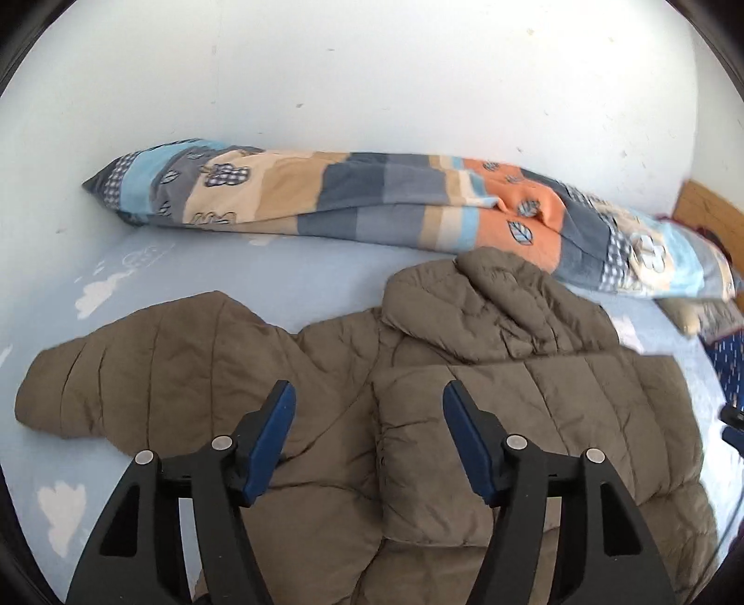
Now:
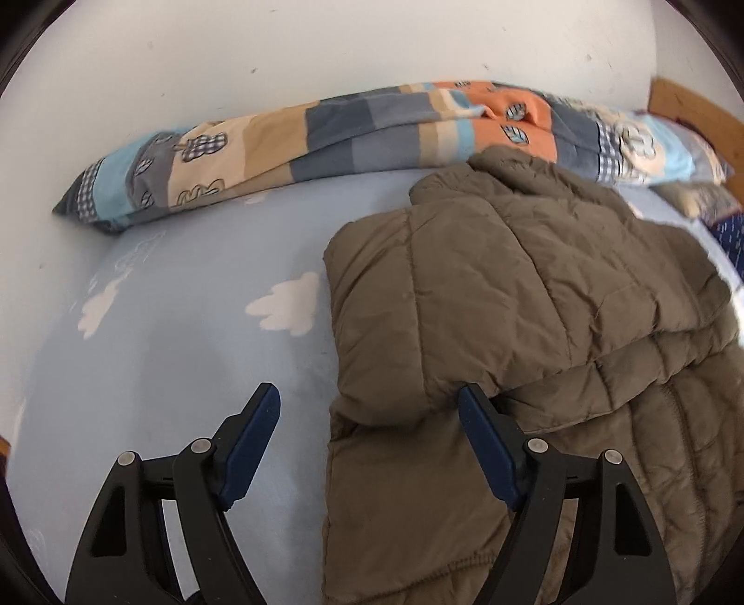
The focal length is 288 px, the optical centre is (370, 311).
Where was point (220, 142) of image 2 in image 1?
[241, 176]
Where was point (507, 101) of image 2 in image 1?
[521, 195]
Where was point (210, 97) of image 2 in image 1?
[255, 119]
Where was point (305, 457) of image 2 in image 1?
hidden
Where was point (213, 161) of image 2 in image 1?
[231, 193]
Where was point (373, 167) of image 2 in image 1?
[373, 239]
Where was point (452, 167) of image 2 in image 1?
[439, 262]
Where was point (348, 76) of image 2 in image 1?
[384, 134]
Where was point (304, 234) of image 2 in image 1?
[285, 294]
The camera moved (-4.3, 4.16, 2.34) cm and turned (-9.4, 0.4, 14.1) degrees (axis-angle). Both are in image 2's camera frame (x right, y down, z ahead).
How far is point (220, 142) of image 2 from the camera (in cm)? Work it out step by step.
In image 1: (241, 176)
Lens distortion: too large to triangulate
Depth by eye ≈ 40.3 cm
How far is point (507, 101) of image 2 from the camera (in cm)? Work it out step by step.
In image 1: (521, 195)
Lens distortion: too large to triangulate
Depth by eye ≈ 37.6 cm
